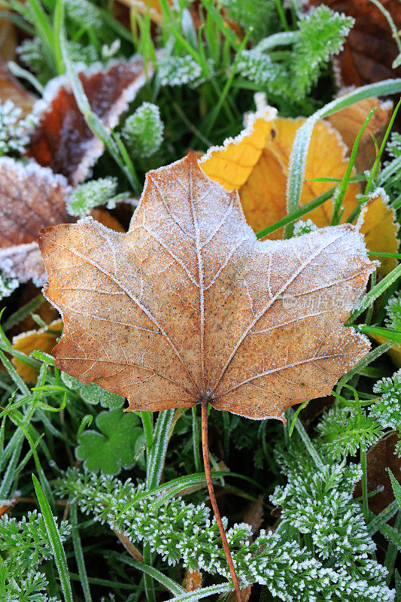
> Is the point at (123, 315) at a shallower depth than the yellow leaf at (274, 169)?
Yes.
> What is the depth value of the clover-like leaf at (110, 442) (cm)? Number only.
23.3
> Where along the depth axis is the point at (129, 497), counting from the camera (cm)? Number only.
21.9
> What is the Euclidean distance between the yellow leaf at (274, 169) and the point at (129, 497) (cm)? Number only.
11.5
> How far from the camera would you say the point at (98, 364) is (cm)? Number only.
20.6
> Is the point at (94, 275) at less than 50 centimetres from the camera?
Yes.
